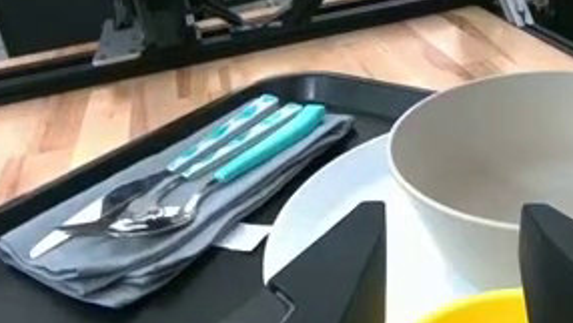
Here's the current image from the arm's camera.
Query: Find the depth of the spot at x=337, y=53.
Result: Approx. 70.6 cm.
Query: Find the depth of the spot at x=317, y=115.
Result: Approx. 51.1 cm.
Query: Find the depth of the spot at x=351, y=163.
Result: Approx. 39.7 cm.
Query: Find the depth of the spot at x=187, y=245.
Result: Approx. 41.4 cm.
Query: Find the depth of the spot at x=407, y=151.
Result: Approx. 34.7 cm.
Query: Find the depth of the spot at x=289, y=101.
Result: Approx. 60.4 cm.
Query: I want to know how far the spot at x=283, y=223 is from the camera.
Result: Approx. 34.6 cm.
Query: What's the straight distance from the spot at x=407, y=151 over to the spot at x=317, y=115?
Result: Approx. 17.3 cm.
